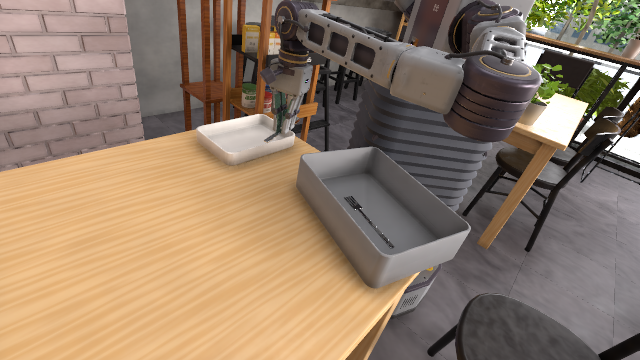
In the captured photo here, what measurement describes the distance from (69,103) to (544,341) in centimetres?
205.3

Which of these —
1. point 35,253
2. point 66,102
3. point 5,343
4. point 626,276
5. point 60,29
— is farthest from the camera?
point 626,276

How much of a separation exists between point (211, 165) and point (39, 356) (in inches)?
19.10

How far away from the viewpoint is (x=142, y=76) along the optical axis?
89.64 inches

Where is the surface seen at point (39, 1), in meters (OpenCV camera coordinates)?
(-1.088, -0.692, 1.202)

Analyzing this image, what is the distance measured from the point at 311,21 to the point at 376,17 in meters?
3.923

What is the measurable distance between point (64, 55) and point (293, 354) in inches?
62.86

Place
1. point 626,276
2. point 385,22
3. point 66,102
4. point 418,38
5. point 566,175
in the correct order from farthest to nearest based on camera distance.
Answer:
point 385,22, point 626,276, point 566,175, point 66,102, point 418,38

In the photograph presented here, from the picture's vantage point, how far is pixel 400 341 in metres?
1.289

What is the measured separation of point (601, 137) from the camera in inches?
60.05

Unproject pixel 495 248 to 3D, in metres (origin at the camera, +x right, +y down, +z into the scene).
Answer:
(1.077, 0.420, 1.902)

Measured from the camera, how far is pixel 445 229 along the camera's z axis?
0.684 m

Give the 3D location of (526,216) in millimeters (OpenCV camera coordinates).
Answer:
(1512, 267, 2270)

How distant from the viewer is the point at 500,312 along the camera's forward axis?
940 mm

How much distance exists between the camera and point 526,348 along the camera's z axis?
85.5cm

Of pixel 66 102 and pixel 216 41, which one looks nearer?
pixel 66 102

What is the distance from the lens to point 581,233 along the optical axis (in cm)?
221.8

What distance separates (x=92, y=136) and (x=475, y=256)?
218.2 cm

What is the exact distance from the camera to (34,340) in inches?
15.83

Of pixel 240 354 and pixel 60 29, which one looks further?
pixel 60 29

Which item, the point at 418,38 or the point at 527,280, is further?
the point at 527,280

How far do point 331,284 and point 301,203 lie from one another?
228 mm

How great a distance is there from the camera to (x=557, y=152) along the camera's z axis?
2184mm
